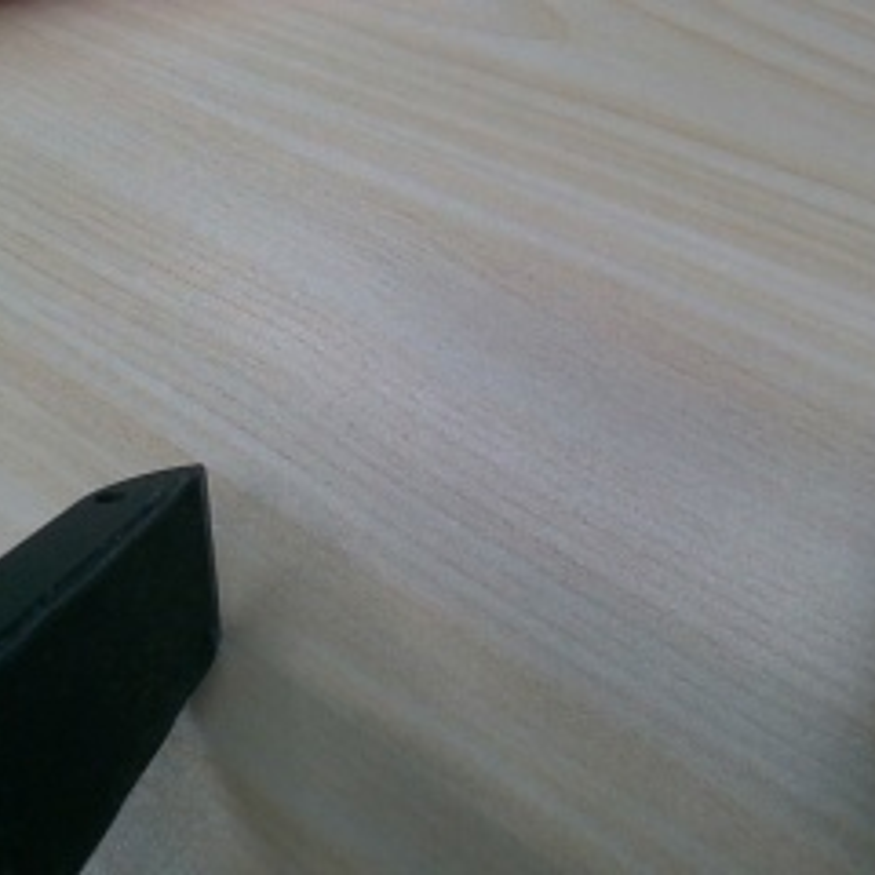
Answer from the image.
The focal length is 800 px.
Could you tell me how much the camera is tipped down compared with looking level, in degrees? 62 deg
